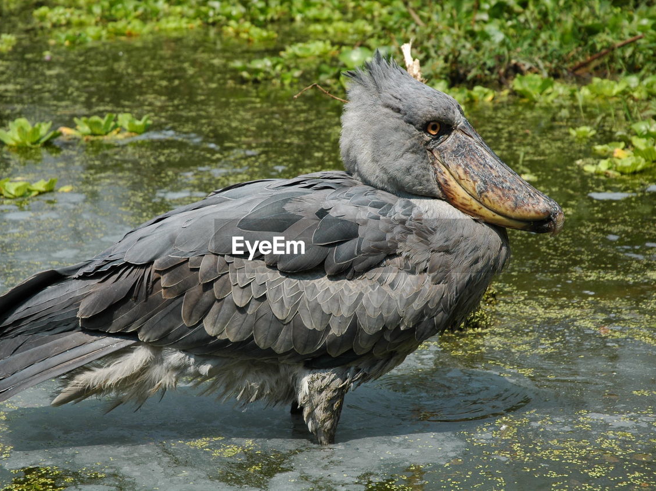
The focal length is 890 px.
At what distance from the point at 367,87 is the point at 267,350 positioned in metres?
1.19

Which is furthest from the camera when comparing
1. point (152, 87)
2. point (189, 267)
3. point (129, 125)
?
point (152, 87)

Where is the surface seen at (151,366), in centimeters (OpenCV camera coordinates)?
(-70, 48, 351)

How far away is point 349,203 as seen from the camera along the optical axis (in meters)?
3.55

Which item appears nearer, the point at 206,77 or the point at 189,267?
the point at 189,267

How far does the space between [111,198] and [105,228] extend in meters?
0.63

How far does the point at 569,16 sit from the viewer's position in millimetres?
8968

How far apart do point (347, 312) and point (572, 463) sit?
1.01 m

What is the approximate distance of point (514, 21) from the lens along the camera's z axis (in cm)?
902

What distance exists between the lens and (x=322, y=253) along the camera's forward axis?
11.2 feet

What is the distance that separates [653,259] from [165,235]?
9.98 ft

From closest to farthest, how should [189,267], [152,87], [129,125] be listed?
[189,267]
[129,125]
[152,87]

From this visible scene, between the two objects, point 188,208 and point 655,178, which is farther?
point 655,178

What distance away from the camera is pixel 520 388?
3.96 meters

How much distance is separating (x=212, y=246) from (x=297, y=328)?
46 centimetres

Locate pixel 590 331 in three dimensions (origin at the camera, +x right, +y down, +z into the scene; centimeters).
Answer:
(132, 43, 446)

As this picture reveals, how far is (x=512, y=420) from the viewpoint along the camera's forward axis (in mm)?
3678

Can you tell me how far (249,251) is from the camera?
11.3ft

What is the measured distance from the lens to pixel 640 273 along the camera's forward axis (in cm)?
504

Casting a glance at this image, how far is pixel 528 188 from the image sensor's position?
148 inches

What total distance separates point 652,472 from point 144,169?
480 cm

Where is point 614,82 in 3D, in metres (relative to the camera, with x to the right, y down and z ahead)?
(2.68, -1.53, 8.33)
